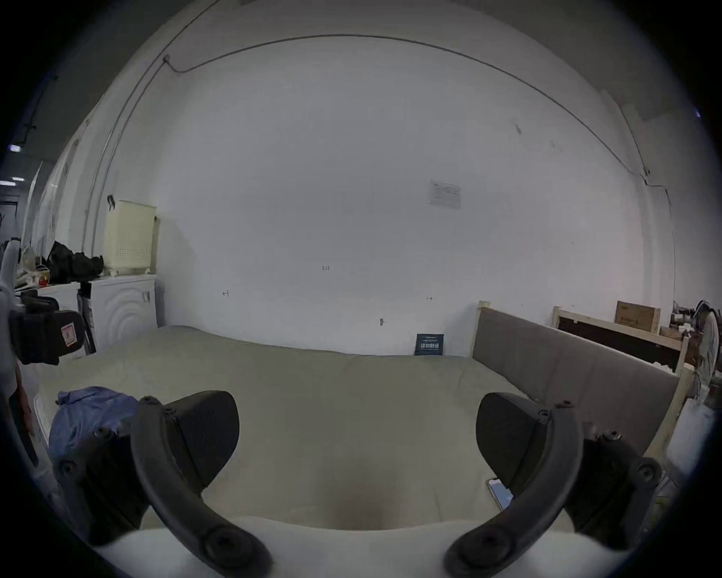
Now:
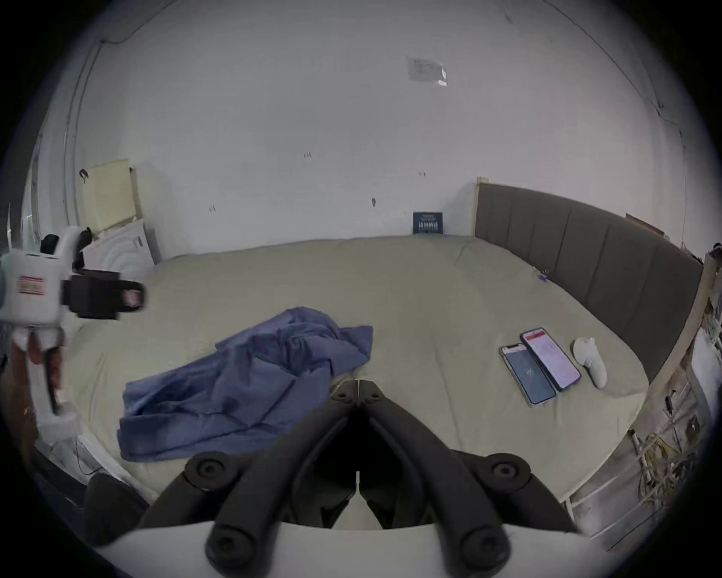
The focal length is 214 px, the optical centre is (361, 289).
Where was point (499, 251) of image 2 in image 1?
[494, 378]
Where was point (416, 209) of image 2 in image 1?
[420, 331]
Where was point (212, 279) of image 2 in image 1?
[220, 374]
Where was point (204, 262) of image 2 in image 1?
[210, 346]
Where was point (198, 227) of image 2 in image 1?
[208, 305]
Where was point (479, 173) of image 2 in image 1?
[481, 298]
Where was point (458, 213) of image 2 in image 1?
[459, 335]
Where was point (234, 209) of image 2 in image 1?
[248, 301]
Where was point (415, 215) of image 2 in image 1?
[418, 336]
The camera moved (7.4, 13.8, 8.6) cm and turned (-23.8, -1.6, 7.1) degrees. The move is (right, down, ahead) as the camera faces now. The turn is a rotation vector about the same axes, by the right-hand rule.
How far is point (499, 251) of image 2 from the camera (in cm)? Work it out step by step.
In image 1: (494, 378)
Lens distortion: too large to triangulate
Depth by eye: about 77.8 cm
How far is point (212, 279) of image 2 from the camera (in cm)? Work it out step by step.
In image 1: (220, 374)
Lens distortion: too large to triangulate
Depth by eye: about 73.6 cm
